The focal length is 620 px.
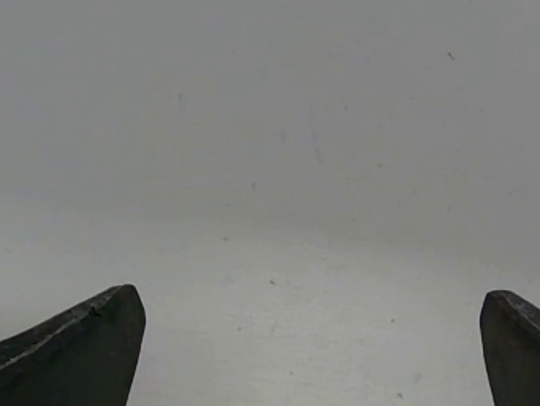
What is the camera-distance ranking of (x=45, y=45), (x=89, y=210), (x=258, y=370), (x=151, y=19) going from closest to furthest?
(x=258, y=370), (x=89, y=210), (x=45, y=45), (x=151, y=19)

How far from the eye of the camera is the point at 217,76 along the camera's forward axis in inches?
21.25

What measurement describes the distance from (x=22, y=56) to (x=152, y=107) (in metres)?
0.107

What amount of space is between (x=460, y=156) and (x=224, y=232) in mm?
228

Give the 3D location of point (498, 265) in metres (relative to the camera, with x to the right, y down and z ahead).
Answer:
(0.190, 0.052, 0.500)

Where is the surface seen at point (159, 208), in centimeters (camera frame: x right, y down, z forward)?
(-8.1, 0.5, 46.9)

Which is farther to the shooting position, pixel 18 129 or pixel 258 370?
pixel 18 129

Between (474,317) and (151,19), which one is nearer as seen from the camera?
(474,317)

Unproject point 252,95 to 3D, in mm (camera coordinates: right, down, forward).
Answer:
(-14, -90, 537)

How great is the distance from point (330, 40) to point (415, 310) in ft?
0.880

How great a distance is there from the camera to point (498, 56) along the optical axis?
0.623m

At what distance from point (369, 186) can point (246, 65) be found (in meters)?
0.152

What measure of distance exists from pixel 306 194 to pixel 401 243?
86mm

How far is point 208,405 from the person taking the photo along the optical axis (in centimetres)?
40.6

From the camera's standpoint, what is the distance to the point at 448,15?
63.8 centimetres

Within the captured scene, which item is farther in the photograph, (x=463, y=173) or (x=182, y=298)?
(x=463, y=173)

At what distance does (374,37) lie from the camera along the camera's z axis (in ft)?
1.968

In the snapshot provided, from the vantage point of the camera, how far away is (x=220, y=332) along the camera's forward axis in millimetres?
432

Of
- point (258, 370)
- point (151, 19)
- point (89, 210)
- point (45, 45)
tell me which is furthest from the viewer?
point (151, 19)

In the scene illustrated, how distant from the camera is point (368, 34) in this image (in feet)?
1.971

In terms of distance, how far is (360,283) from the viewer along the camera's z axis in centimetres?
46.9

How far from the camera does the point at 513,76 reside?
0.613 metres

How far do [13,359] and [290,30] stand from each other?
51.9cm
